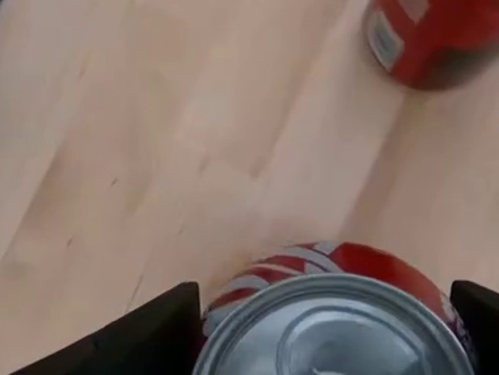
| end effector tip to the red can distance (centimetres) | 3.2 |
